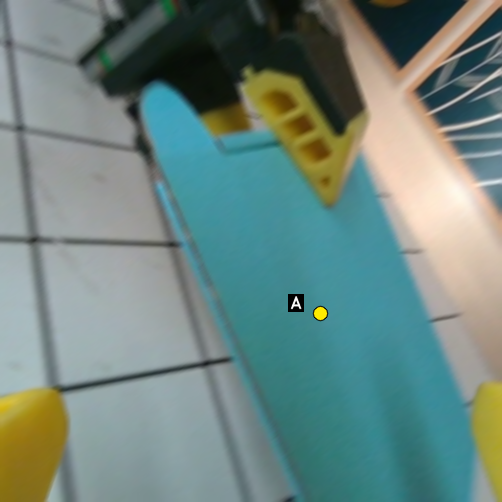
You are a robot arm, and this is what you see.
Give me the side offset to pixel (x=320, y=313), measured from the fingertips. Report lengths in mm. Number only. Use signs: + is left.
-19
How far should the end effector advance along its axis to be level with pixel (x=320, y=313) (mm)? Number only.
49
